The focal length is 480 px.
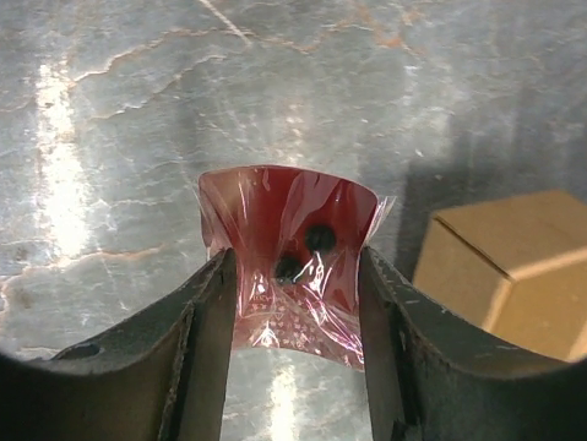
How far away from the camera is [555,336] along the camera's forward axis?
290 millimetres

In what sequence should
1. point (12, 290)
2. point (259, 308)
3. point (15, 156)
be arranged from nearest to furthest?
1. point (259, 308)
2. point (15, 156)
3. point (12, 290)

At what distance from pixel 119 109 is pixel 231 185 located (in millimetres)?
123

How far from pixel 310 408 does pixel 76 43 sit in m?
0.260

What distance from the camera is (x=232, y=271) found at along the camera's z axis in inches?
5.32

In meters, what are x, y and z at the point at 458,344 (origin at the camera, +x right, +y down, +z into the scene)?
(0.026, 0.020, 0.076)

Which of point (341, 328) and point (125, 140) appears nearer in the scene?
point (341, 328)

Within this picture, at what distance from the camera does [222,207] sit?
0.463 ft

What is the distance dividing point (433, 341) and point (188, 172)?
19.5 cm

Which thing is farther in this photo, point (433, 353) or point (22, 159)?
point (22, 159)

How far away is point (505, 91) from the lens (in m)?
0.287

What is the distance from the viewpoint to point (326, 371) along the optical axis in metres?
0.321

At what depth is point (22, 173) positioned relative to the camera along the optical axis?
230 mm

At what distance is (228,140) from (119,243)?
0.079 m

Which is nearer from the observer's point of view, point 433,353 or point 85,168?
point 433,353

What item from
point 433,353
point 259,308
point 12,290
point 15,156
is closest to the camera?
point 433,353

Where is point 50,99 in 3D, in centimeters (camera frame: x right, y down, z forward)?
(-11.3, -5.6, 22.2)

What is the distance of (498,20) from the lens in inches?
10.61

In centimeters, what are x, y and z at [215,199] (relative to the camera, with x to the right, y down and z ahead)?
(-2.3, -0.6, 14.0)

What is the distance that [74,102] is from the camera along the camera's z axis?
225mm

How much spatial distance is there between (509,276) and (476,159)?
0.118 metres

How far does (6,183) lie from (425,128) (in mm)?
224

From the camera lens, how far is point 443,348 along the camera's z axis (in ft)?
0.240
